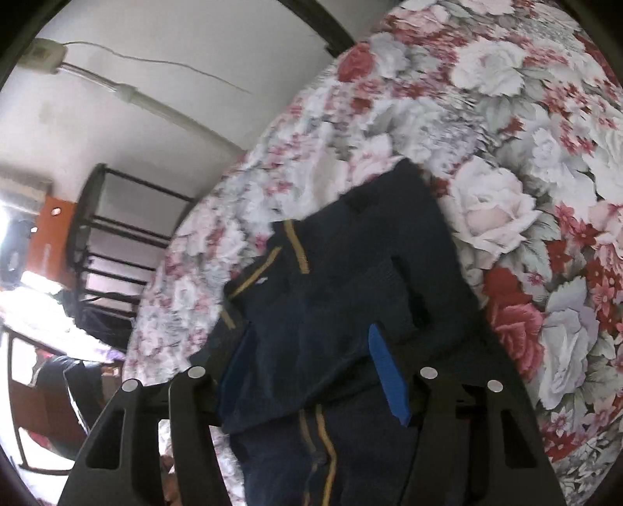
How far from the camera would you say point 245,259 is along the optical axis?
0.314 m

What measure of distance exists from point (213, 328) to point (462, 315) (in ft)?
1.073

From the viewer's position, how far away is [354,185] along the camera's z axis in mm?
222

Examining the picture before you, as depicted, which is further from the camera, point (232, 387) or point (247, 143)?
point (247, 143)

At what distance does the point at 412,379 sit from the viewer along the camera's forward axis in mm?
70

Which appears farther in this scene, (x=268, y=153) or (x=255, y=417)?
(x=268, y=153)

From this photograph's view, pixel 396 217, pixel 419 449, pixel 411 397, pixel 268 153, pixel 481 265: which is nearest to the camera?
pixel 419 449

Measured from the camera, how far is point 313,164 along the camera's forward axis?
0.239 meters

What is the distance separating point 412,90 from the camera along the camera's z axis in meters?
0.175

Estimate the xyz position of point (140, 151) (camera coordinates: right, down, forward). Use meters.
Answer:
(-0.580, -0.380, 0.585)

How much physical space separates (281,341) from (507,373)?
20.6 cm

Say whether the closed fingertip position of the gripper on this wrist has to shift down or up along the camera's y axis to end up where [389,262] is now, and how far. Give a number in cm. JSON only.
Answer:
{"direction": "up", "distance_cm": 3.8}

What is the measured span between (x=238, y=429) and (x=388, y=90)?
0.430 metres

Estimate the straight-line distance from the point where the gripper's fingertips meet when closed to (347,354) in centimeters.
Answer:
7.0

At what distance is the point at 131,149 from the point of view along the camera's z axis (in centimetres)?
56.4

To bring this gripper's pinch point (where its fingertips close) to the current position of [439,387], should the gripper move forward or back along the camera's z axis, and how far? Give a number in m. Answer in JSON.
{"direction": "back", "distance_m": 0.066}

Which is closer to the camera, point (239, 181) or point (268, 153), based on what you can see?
point (268, 153)

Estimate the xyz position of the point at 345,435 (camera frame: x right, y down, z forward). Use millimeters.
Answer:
(28, 145, 165)

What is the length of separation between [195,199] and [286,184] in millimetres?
719

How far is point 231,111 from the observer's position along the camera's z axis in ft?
1.844

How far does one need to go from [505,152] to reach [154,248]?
1.196 metres

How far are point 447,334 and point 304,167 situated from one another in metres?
0.216

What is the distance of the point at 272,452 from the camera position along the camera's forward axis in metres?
0.214

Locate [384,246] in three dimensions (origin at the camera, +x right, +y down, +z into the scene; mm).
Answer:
(55, -13, 178)

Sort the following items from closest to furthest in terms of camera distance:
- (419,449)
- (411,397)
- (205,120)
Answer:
(419,449) → (411,397) → (205,120)

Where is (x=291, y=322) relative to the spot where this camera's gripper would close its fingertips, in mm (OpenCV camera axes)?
(-23, 22, 107)

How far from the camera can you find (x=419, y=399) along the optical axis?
0.064 metres
